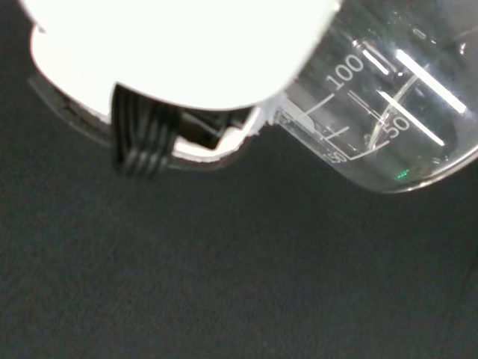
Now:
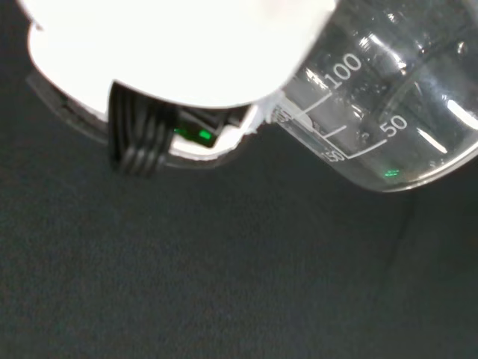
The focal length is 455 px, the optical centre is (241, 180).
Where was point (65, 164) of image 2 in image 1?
[100, 184]
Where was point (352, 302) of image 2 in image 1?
[418, 341]
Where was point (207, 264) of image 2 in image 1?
[247, 291]
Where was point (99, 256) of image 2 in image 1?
[134, 279]
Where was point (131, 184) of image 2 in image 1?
[166, 205]
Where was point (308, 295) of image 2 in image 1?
[365, 330]
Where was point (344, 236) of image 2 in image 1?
[406, 265]
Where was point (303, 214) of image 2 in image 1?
[356, 239]
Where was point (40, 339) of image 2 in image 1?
out of view
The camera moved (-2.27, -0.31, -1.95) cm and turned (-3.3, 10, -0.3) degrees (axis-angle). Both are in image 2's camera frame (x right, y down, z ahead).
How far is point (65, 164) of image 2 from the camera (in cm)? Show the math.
In image 1: (100, 184)
Lens distortion: small
Corrected for the turn = (100, 184) rotated by (3.3, -10, 0.3) degrees = (7, 156)
Disparity in x = 7 - 65 = -58 px
Pixels from centre = 7 - 241 = -234 px
Depth = (focal length · move right - pixels from centre · move ahead) / disparity = (455 · (-2.27) - (-234) · (-1.95)) / (-58) = (-1032.85 - 456.3) / (-58) = -1489.15 / (-58) = 25.7 cm
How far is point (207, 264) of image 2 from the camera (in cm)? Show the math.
In image 1: (247, 291)
Lens distortion: small
Corrected for the turn = (247, 291) rotated by (3.3, -10, 0.3) degrees = (167, 265)
Disparity in x = 167 - 207 = -40 px
Pixels from centre = 167 - 241 = -74 px
Depth = (focal length · move right - pixels from centre · move ahead) / disparity = (455 · (-2.27) - (-74) · (-1.95)) / (-40) = (-1032.85 - 144.3) / (-40) = -1177.15 / (-40) = 29.4 cm
